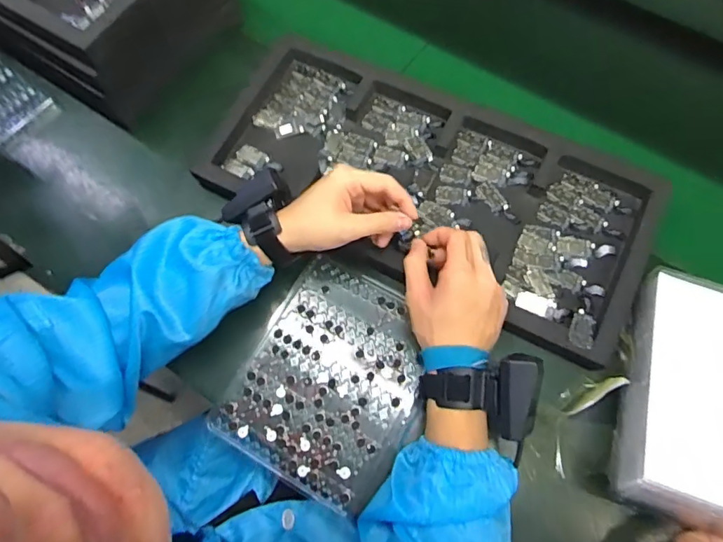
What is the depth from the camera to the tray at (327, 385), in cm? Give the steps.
Edge pixels: (398, 292), (276, 475)
True size across the line of sight ~ 22.7 cm
Apparent size = sqrt((398 - 276)**2 + (475 - 292)**2) = 220 px
Focal length ~ 500 px
Distance = focal length * true size / apparent size = 500 * 22.7 / 220 = 51.6 cm
